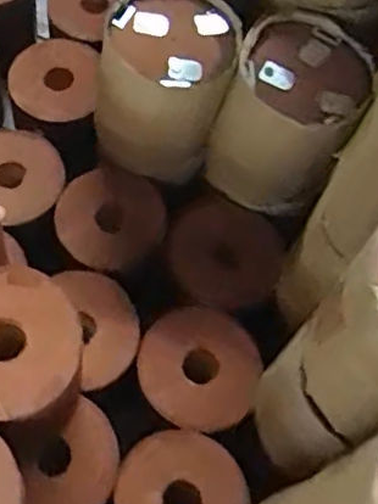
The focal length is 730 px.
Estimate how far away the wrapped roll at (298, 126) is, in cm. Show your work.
Edges: (325, 17), (256, 212)
Real size ~ 13.9 cm
Size in pixels = sqrt((325 - 256)**2 + (212 - 17)**2) = 207 px
Depth = focal length * real size / size in pixels = 730 * 13.9 / 207 = 49.0 cm
